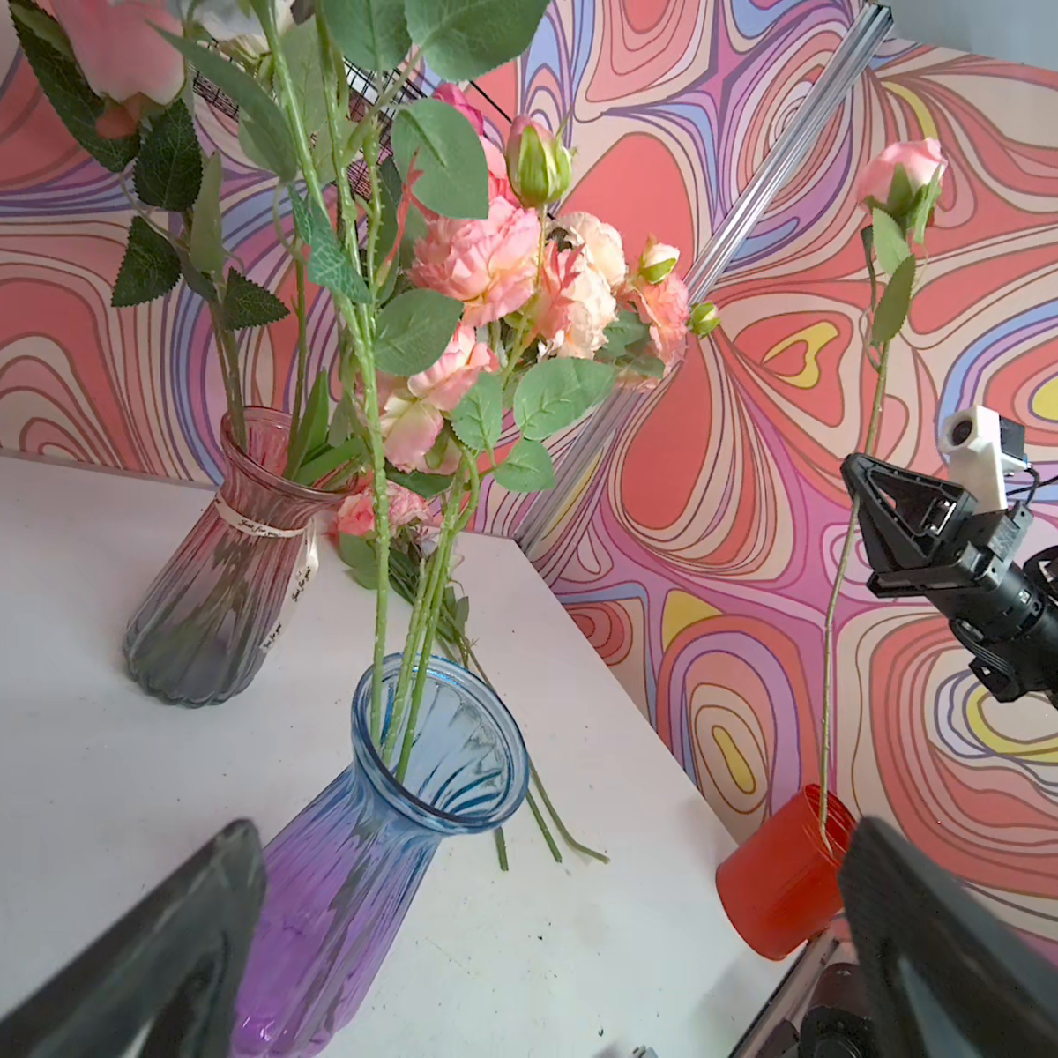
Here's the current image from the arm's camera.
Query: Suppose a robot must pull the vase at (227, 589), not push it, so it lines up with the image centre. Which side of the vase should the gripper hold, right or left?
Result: right
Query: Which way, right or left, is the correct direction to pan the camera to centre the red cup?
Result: right
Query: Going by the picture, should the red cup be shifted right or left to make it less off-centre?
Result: left
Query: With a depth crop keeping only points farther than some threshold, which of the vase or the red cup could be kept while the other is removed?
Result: the red cup
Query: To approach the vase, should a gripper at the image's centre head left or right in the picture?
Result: left
